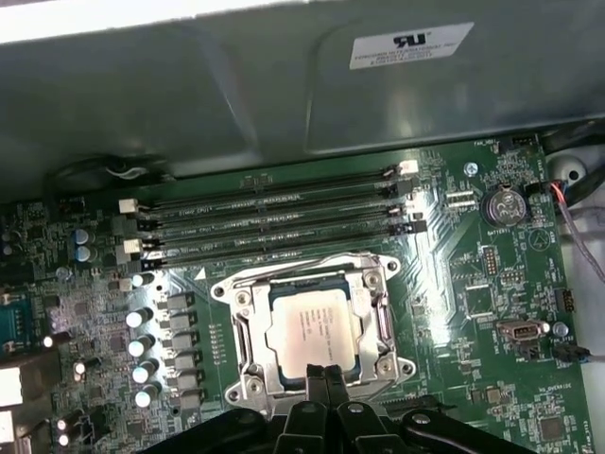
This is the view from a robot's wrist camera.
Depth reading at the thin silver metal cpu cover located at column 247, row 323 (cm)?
19.6 cm

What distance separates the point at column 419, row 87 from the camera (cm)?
12.9 cm

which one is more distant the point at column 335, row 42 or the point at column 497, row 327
the point at column 497, row 327

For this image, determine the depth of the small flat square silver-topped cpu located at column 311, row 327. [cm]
19.4 cm

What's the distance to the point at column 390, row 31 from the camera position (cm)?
9.0 cm

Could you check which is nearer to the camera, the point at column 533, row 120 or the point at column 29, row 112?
the point at column 29, row 112

